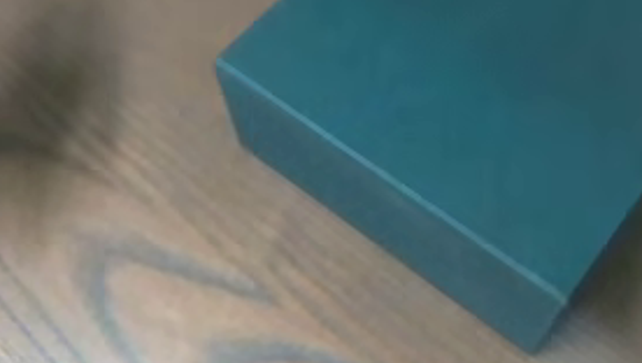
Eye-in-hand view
Query: Checking: how far is the spot at 326,212 from my camera right now? Reply in plain English.
Result: The spot at 326,212 sits 42 centimeters from the camera.
Query: how far is it the spot at 131,140 to the spot at 56,173
Reply in plain English.
Result: The spot at 56,173 lies at a distance from the spot at 131,140 of about 4 centimeters.
Query: For this image, determine the depth of the spot at 131,140. Reply in plain English.
Result: From the lens, the spot at 131,140 is about 45 centimeters away.
Query: How far away from the viewer does the spot at 538,238 sit? Reply in plain English.
Result: The depth of the spot at 538,238 is 31 centimeters.
Query: Which one is more in the foreground, the spot at 56,173 or the spot at 422,180? Reply in plain English.
Result: Of the spot at 56,173 and the spot at 422,180, nearest the camera position is the spot at 422,180.
